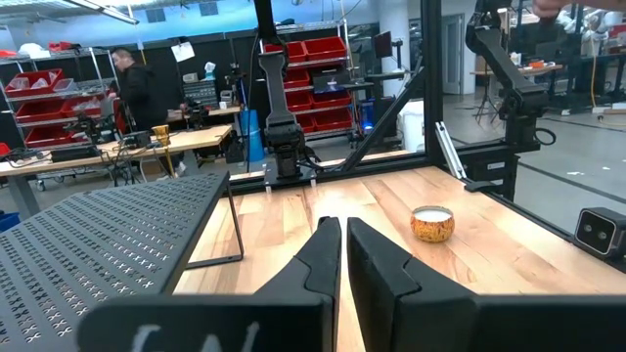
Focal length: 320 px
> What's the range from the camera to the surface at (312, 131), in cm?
It's 490.8 centimeters away.
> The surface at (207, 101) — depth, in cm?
The surface at (207, 101) sits about 372.8 centimeters away.
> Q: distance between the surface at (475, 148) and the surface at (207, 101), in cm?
I get 349.5 centimeters.
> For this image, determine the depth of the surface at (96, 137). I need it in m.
2.519 meters or so.
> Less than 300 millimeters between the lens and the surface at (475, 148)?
no
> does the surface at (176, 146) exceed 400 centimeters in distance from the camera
no
